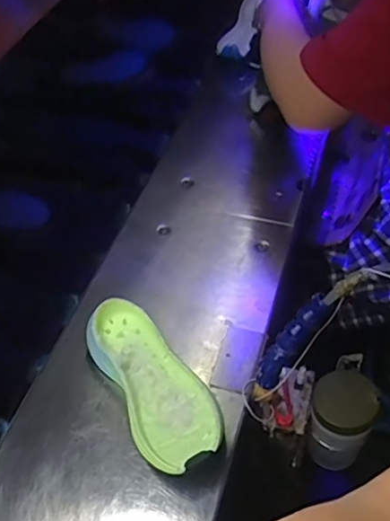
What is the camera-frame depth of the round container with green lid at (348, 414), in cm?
67.6
